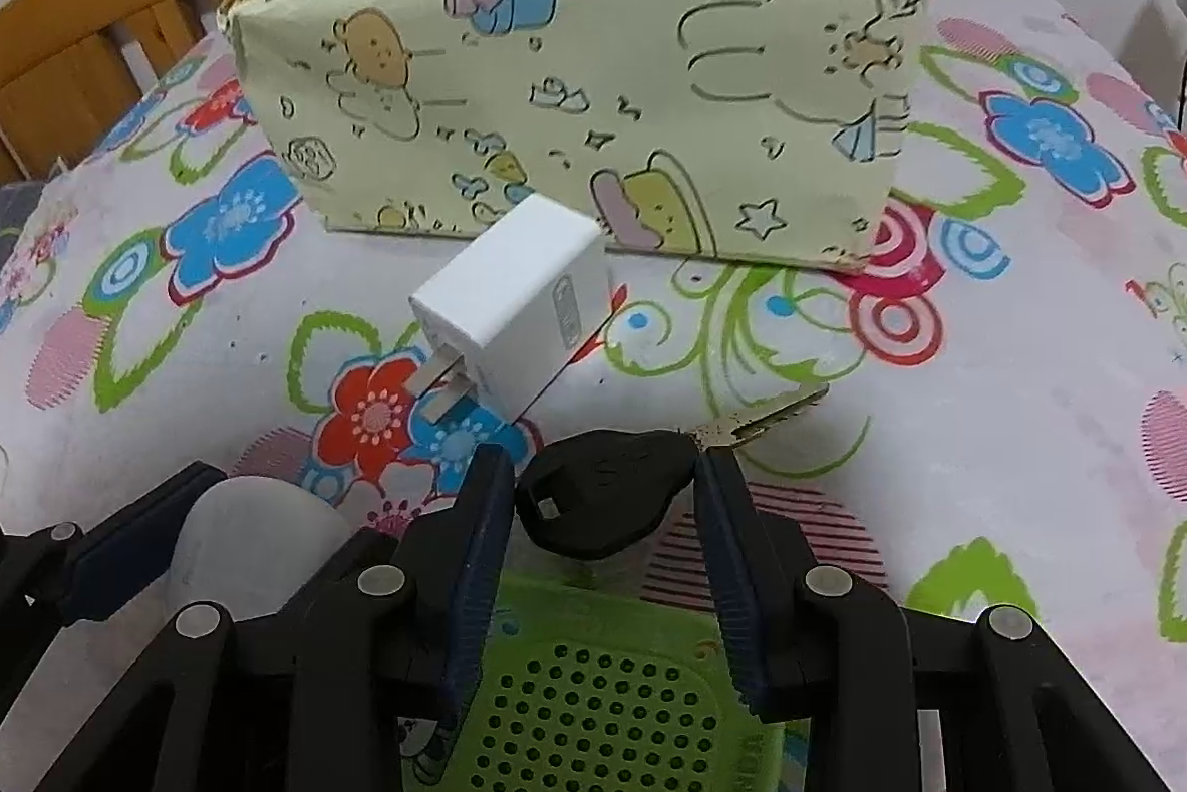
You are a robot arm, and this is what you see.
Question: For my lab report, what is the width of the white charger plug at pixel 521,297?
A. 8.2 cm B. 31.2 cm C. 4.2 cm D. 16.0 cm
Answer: C. 4.2 cm

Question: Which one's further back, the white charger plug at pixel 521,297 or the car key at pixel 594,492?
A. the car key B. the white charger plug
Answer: B. the white charger plug

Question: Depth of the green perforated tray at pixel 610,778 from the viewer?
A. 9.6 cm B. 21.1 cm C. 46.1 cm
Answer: A. 9.6 cm

